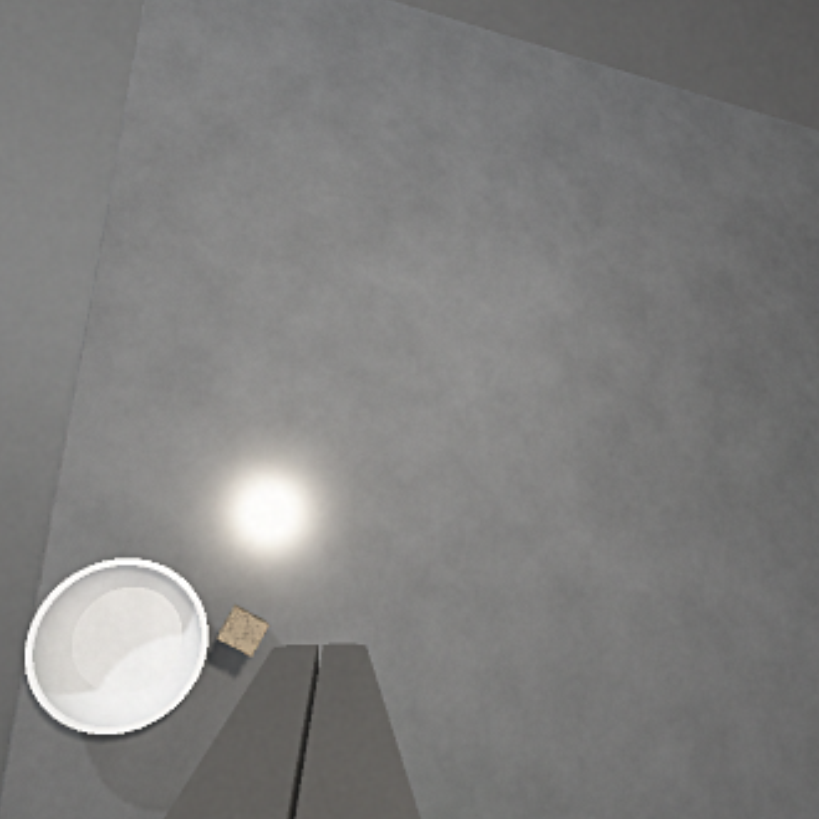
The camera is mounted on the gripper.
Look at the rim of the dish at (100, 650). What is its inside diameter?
10.8 cm
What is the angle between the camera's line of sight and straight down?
24°
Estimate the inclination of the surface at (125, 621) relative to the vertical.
90°
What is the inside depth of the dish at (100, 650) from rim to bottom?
3.5 cm
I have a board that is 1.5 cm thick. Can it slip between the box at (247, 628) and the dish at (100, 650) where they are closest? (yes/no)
no
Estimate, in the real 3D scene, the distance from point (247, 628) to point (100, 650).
13.3 cm
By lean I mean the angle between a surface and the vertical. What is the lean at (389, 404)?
90°
